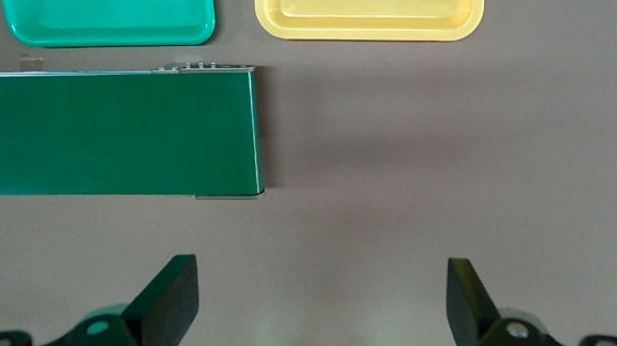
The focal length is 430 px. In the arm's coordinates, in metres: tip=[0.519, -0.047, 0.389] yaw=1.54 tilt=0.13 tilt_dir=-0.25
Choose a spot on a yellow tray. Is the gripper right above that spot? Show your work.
Yellow tray: at (370, 24)
Spot straight below the gripper: (351, 87)
Gap right in the picture ≈ 0.023 m
Gap up in the picture ≈ 0.080 m
Picture right, in the arm's axes = (cos(yaw), sin(yaw)) = (cos(1.54), sin(1.54)) = (0.031, 1.000)
Picture up, in the arm's axes = (-sin(yaw), cos(yaw)) = (-1.000, 0.031)
Move = gap right × picture right + gap up × picture up = 0.023 × (0.031, 1.000) + 0.080 × (-1.000, 0.031) = (-0.079, 0.025) m
Target = tip + move = (0.519, -0.047) + (-0.079, 0.025) = (0.440, -0.022) m
Length of the move = √((-0.079)² + 0.025²) = 0.083 m
Lined up (within 0.02 m)? 0.083 ≥ 0.02, so no
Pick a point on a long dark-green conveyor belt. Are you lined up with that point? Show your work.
Long dark-green conveyor belt: at (122, 134)
Spot straight below the gripper: (351, 87)
Gap right in the picture ≈ -0.269 m
Gap up in the picture ≈ -0.042 m
Picture right, in the arm's axes = (cos(yaw), sin(yaw)) = (cos(1.54), sin(1.54)) = (0.031, 1.000)
Picture up, in the arm's axes = (-sin(yaw), cos(yaw)) = (-1.000, 0.031)
Move = gap right × picture right + gap up × picture up = -0.269 × (0.031, 1.000) + (-0.042) × (-1.000, 0.031) = (0.034, -0.270) m
Target = tip + move = (0.519, -0.047) + (0.034, -0.270) = (0.553, -0.317) m
Length of the move = √(0.034² + (-0.270)²) = 0.272 m
Lined up (within 0.02 m)? 0.272 ≥ 0.02, so no
